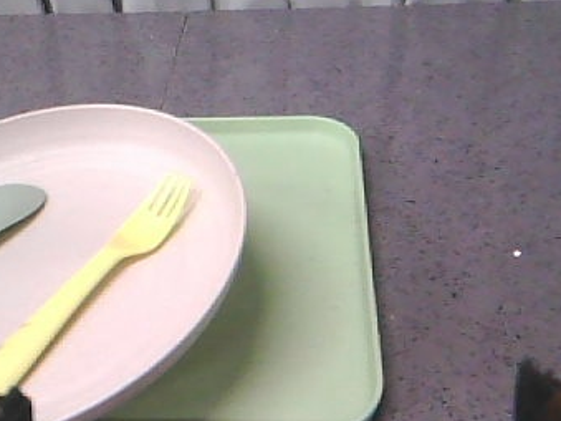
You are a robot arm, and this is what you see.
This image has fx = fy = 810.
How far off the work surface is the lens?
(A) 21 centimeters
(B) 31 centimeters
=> B
